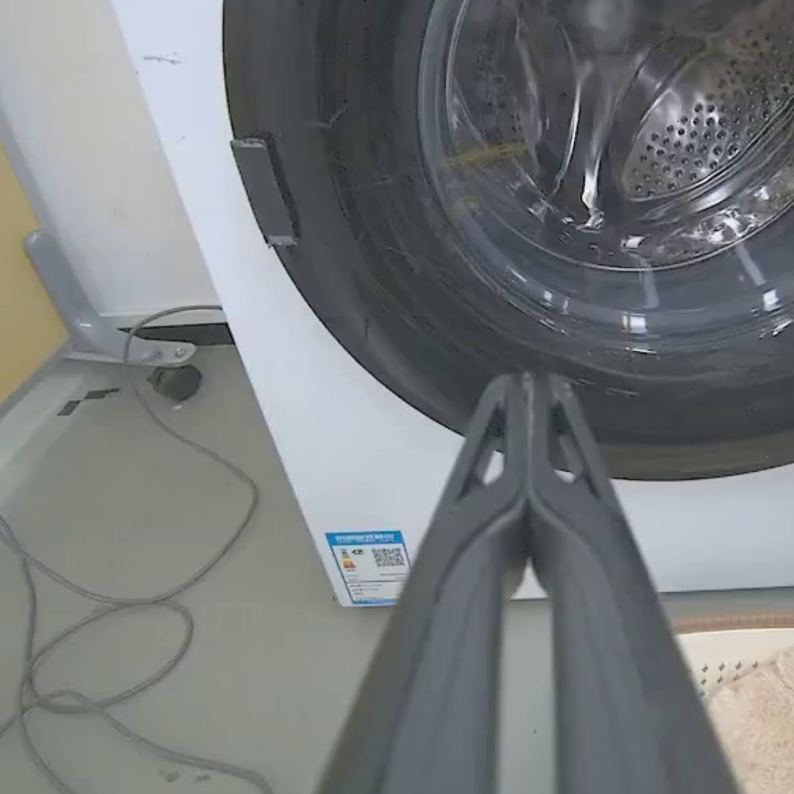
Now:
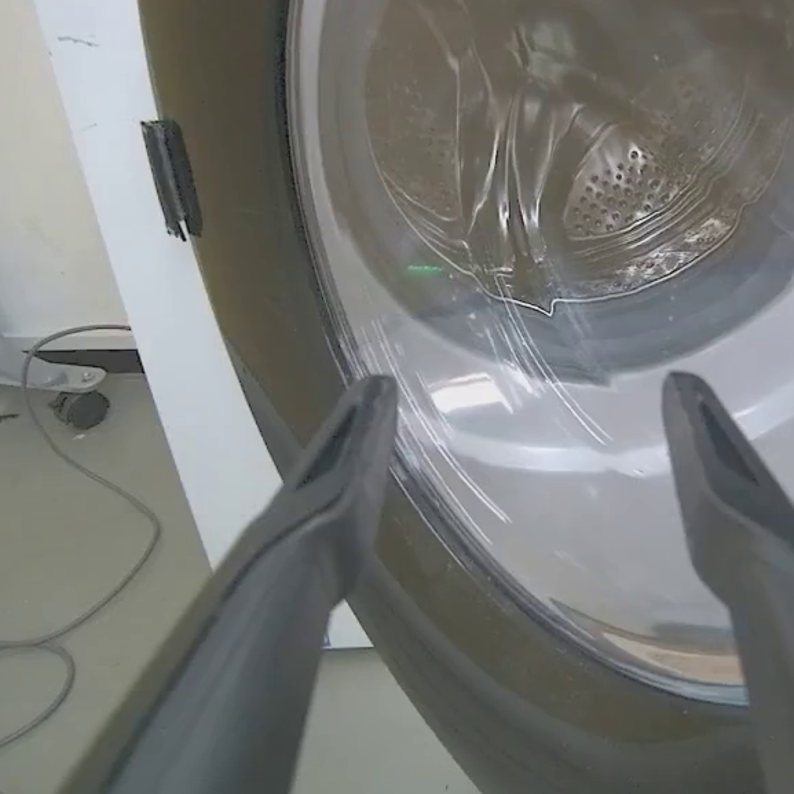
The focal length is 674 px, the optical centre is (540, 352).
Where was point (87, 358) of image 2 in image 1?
[179, 333]
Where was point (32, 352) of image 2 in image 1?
[130, 331]
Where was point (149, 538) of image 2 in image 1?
[249, 502]
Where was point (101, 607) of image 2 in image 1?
[211, 567]
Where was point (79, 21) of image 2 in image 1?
[161, 38]
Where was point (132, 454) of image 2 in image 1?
[227, 423]
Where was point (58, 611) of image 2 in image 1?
[174, 571]
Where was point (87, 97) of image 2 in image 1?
[174, 110]
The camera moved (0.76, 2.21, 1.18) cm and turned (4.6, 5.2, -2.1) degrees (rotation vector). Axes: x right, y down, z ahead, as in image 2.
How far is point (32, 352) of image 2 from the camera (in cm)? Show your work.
Match in image 1: (130, 331)
Lens distortion: too large to triangulate
Depth by eye ≈ 99.3 cm
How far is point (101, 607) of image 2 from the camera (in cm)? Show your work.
Match in image 1: (211, 567)
Lens distortion: too large to triangulate
Depth by eye ≈ 69.1 cm
